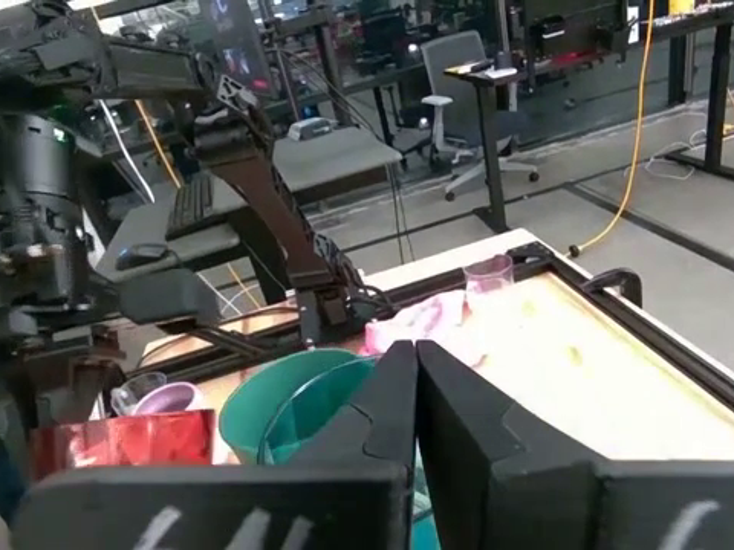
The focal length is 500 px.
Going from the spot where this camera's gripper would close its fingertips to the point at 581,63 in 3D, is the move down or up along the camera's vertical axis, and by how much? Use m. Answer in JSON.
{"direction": "up", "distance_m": 1.045}

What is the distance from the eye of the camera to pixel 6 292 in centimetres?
23.4

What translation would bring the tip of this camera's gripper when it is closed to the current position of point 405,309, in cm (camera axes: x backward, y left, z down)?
(-69.5, -5.2, 3.7)

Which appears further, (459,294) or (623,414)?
(459,294)

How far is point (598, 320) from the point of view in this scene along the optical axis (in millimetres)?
699

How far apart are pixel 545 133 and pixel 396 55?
1501 millimetres

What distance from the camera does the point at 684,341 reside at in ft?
1.98

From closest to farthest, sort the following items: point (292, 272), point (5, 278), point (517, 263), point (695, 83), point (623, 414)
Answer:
point (5, 278) < point (623, 414) < point (292, 272) < point (517, 263) < point (695, 83)

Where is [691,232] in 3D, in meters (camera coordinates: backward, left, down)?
(-2.597, -1.720, -0.222)

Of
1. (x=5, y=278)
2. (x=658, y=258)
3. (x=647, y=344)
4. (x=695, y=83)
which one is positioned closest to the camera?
(x=5, y=278)

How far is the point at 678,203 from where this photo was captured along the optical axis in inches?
114.54

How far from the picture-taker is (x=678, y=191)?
10.006 ft

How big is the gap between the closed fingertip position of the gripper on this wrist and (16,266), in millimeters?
218

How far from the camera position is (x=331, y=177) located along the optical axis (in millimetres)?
1228

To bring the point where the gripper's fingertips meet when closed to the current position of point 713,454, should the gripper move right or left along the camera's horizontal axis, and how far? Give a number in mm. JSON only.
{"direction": "right", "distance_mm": 326}

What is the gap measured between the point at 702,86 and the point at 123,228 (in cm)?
510.3

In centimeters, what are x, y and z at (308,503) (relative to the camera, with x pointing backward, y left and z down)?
(-3.5, 0.4, 1.6)

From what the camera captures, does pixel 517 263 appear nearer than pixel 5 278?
No

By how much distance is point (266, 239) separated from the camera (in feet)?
3.98

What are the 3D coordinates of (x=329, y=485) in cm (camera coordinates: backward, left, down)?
(-3.5, 0.3, 1.5)

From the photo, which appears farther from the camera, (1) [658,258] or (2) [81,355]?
(1) [658,258]

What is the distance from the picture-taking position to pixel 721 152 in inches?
125.57

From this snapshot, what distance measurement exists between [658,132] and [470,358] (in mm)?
4290

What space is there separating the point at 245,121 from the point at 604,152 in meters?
4.10

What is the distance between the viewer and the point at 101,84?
28.6 cm

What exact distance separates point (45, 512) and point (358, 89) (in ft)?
13.77

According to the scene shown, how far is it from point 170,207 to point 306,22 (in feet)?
2.30
